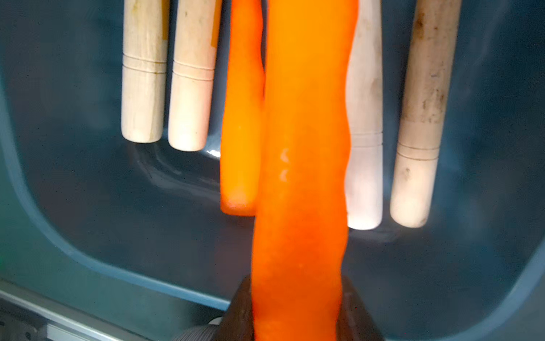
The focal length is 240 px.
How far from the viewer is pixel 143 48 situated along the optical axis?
0.144 m

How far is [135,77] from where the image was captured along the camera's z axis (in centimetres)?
14.9

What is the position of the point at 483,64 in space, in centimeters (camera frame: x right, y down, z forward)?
(12.1, -5.7, 12.9)

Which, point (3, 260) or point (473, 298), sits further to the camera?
point (3, 260)

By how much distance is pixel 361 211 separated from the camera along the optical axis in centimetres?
14.0

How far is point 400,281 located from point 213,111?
0.154 m

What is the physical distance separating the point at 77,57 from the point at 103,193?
0.073 meters

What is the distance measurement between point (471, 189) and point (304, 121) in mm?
128

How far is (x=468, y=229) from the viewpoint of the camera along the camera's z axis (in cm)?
13.1

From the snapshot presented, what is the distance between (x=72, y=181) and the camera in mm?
146

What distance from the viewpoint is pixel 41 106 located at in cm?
12.7

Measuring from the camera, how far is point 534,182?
9.8 centimetres

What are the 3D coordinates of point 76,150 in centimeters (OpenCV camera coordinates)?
(-11.2, -1.1, 14.7)

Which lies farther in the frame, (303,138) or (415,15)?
(415,15)

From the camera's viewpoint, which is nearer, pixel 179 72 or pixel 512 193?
pixel 512 193

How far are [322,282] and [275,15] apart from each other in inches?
2.72

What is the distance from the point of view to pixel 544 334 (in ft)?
0.615
